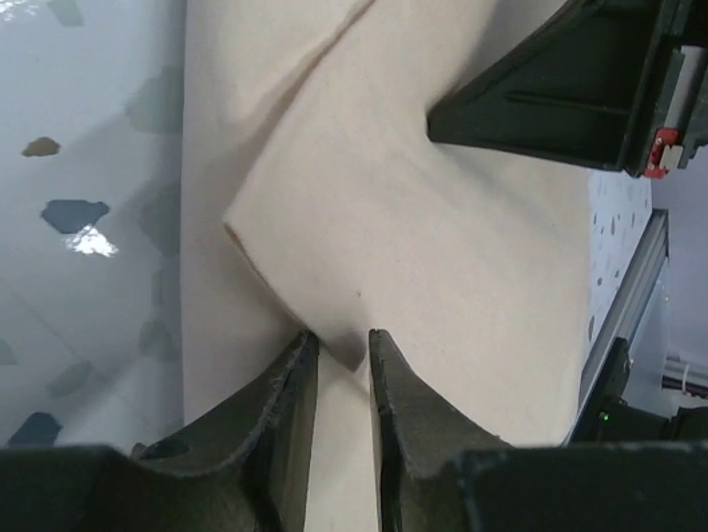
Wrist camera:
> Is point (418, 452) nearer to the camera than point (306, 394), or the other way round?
point (418, 452)
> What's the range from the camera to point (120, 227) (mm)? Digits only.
145
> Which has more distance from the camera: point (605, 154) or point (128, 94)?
point (605, 154)
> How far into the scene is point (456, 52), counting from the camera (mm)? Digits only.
229
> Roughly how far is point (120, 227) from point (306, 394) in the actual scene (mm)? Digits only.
77
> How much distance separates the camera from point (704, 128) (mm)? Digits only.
184
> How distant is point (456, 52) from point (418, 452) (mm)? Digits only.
204
